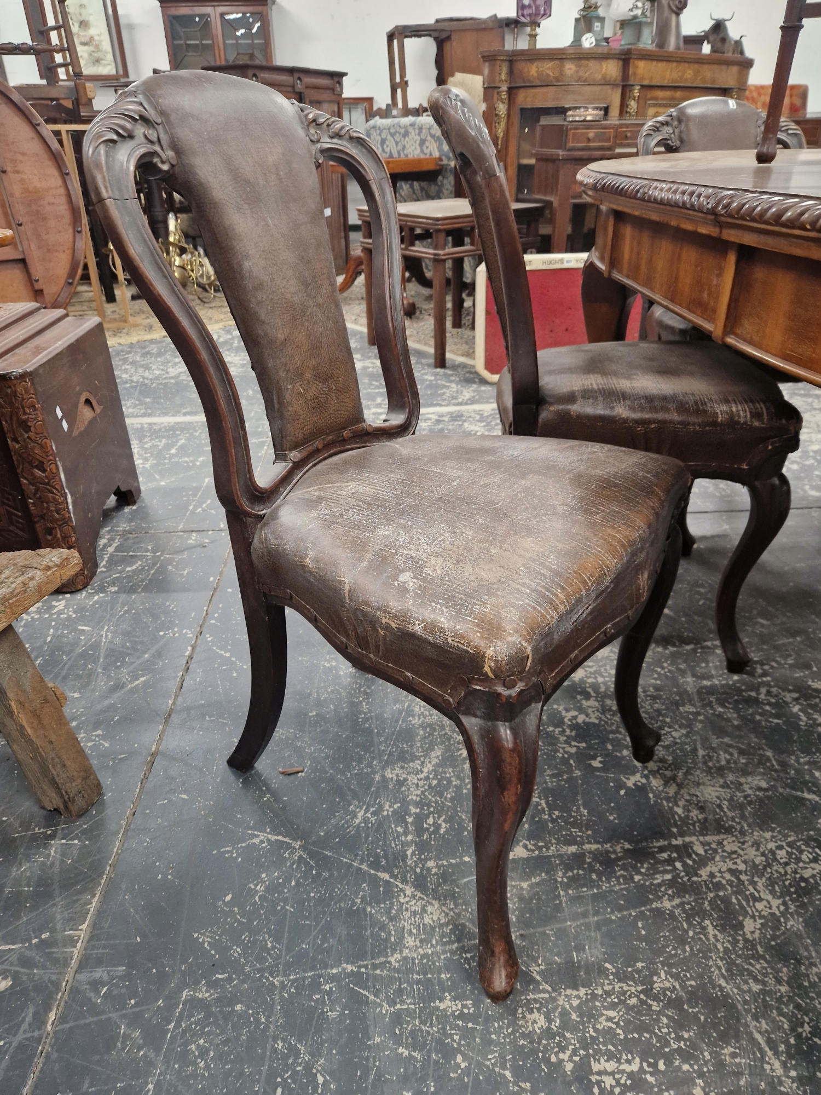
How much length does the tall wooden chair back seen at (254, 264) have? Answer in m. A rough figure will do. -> Roughly 0.52 m.
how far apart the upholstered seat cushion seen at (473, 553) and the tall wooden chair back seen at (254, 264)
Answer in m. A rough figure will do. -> Roughly 0.48 m in a straight line.
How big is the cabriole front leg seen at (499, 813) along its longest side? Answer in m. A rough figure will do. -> About 0.33 m, I think.
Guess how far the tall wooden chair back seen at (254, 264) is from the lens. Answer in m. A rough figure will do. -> 1.12 m or so.
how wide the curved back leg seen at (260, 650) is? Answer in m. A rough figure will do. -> Close to 0.05 m.
